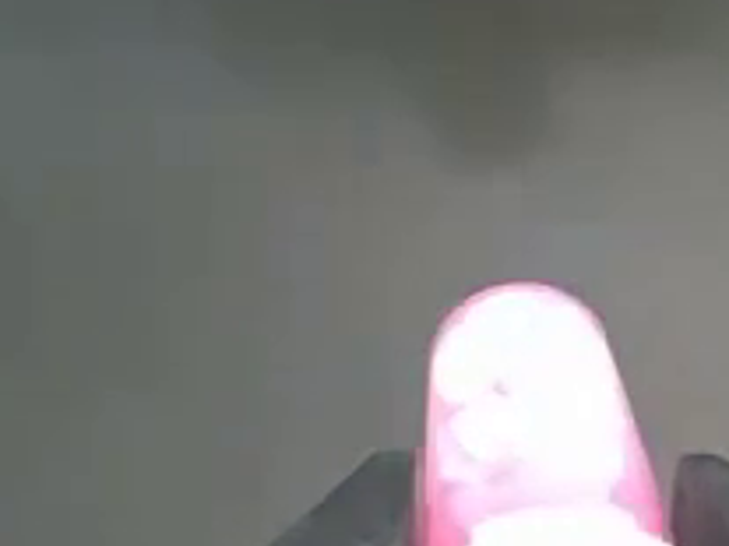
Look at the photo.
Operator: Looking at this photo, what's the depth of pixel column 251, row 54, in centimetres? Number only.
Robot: 21
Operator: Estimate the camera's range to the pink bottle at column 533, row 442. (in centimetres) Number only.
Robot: 10
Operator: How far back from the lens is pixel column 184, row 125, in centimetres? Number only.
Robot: 21
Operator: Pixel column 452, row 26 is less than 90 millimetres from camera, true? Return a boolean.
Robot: False
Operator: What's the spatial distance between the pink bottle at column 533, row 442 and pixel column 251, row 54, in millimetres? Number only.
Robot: 123
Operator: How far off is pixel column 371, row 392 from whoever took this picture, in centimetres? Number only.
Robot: 23
